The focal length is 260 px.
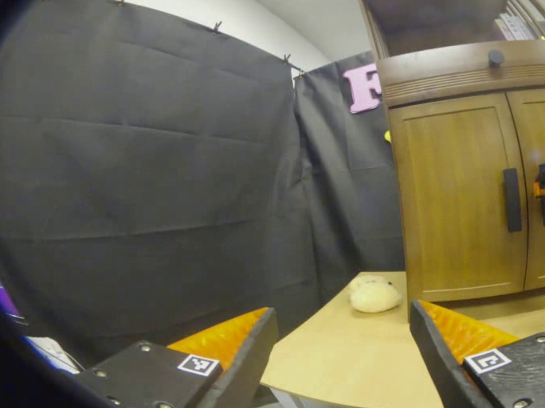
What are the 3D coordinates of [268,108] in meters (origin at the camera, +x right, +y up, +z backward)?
(-0.044, 0.668, -1.491)

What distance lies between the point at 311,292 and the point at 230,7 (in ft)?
9.388

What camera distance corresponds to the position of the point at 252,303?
115.0cm

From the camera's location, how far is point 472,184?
0.443m

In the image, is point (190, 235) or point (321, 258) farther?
point (321, 258)

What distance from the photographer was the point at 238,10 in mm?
1875

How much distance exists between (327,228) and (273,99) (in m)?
0.994

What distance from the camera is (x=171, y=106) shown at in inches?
40.13

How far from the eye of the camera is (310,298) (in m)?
1.374

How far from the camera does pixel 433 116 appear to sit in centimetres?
48.2

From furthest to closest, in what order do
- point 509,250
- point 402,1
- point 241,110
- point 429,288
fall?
point 241,110
point 402,1
point 429,288
point 509,250

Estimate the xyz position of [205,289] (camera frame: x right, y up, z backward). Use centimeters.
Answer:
(-30.2, -41.4, -102.6)

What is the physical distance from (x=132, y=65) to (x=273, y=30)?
216.0cm

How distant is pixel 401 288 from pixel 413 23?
132.9 cm

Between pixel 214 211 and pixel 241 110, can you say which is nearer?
pixel 214 211

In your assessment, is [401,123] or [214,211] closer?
[401,123]

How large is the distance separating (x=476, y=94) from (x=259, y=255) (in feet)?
3.778

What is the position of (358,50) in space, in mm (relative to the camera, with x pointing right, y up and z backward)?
(1147, 2597, -2985)

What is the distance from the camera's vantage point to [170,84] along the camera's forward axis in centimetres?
101.3

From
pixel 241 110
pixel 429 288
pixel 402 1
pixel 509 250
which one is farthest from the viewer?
pixel 241 110

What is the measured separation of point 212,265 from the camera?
1.069m

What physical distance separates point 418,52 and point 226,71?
43.48 inches

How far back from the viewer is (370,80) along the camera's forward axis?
4.471 ft
